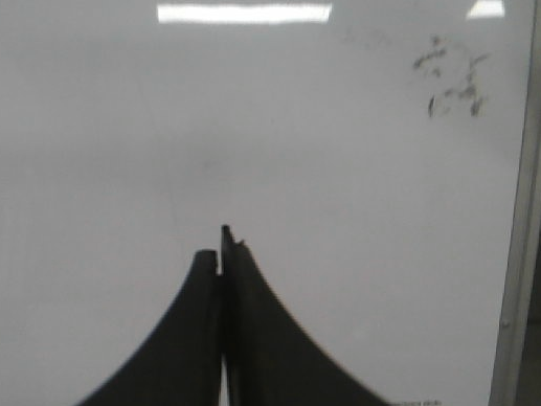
TCP lateral offset to the whiteboard at (41, 138) (mm; count right as positive):
-120
gripper tip distance to the frame strip at (523, 221) (mm):
322
depth to the whiteboard at (41, 138) (mm):
348
